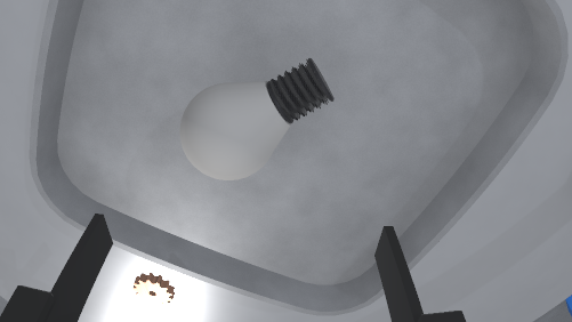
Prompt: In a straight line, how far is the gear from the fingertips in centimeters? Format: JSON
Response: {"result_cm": 21.8}

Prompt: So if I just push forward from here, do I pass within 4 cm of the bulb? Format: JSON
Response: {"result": true}

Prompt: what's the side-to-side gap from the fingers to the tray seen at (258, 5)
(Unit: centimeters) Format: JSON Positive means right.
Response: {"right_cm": 0.3}

